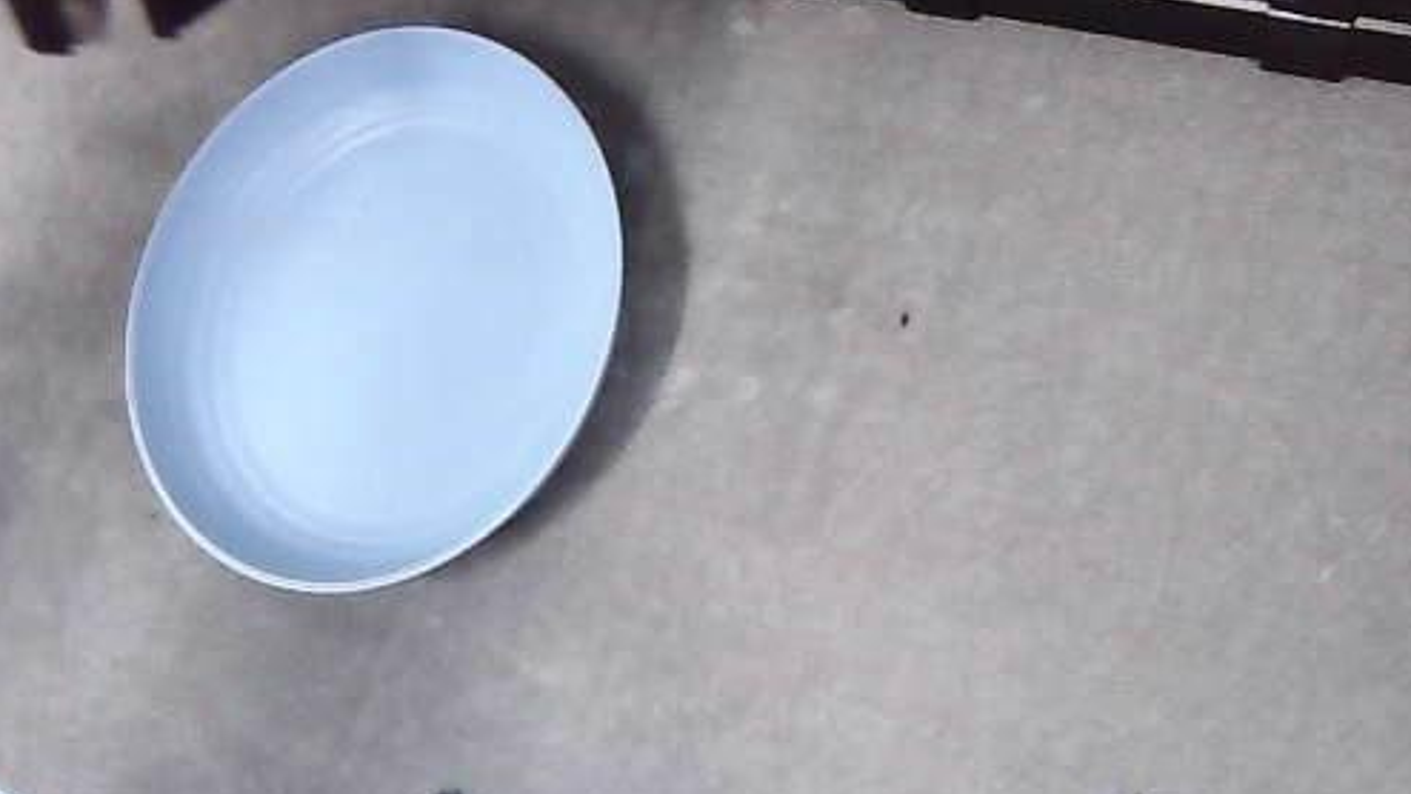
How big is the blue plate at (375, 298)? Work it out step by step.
True size ≈ 19.9 cm
Edge pixels: (243, 573), (505, 50)
Size in the image = √((505 − 243)² + (573 − 50)²) = 585 px
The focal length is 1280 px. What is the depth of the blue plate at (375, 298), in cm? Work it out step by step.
Distance from the camera = focal length × true size ÷ size in the image = 1280 × 19.9 ÷ 585 = 43.5 cm
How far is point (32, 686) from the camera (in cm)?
49.3
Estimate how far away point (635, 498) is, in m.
0.42
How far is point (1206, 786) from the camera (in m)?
0.35
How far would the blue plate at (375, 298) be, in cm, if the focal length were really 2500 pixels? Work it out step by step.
Distance from the camera = focal length × true size ÷ size in the image = 2500 × 19.9 ÷ 585 = 85.0 cm
